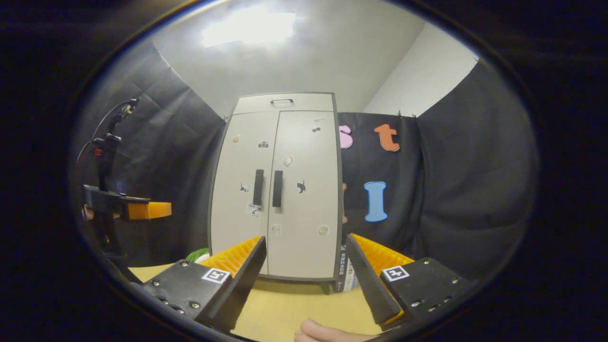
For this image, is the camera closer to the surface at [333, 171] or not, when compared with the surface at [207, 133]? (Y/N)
Y.
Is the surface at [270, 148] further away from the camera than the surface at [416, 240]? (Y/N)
N.
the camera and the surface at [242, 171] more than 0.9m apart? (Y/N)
N.
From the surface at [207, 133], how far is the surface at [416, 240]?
About 1.948m.
